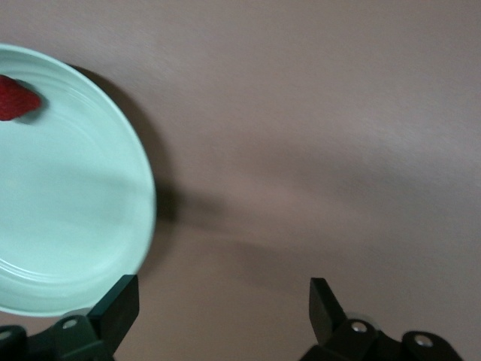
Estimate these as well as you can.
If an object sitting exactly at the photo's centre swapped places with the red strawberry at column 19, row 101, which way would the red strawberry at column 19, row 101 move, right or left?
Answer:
Right.
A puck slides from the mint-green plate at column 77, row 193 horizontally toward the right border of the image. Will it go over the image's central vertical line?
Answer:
Yes.
